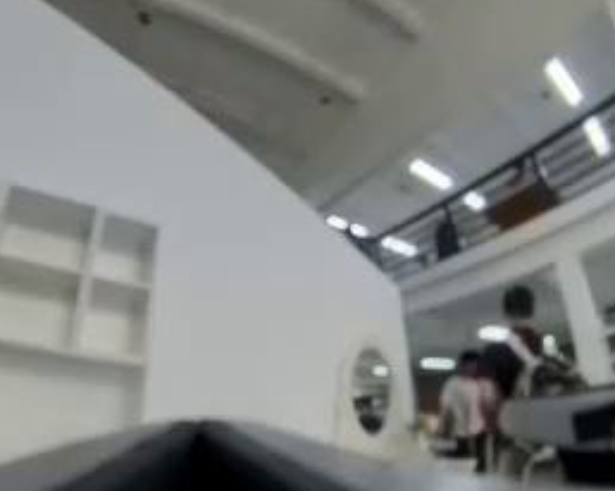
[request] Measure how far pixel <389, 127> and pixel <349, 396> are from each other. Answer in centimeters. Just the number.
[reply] 525.7
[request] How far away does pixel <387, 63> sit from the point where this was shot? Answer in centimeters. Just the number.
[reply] 578.8
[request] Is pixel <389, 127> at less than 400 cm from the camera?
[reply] no
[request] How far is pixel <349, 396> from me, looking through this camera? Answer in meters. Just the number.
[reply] 2.081
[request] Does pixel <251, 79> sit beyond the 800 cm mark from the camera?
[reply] no
